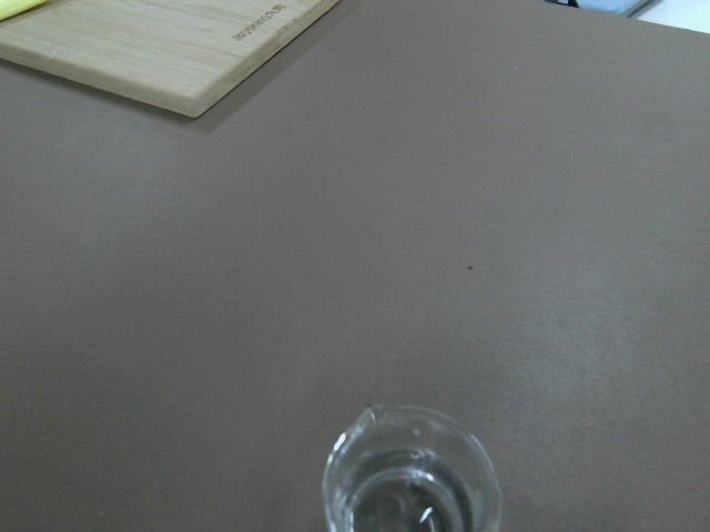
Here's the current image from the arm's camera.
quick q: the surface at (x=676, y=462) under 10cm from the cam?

No

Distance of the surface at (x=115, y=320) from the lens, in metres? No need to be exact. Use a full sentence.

The camera is separated from the surface at (x=115, y=320) by 0.26m.

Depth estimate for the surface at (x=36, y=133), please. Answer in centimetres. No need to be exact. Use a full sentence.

In this image, the depth of the surface at (x=36, y=133) is roughly 36cm.

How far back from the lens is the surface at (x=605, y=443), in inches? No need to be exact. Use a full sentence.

The camera is separated from the surface at (x=605, y=443) by 8in.

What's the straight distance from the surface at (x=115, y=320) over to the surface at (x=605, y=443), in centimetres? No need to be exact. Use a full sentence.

As the crow flies, the surface at (x=115, y=320) to the surface at (x=605, y=443) is 23cm.

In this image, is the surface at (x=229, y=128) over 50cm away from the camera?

No

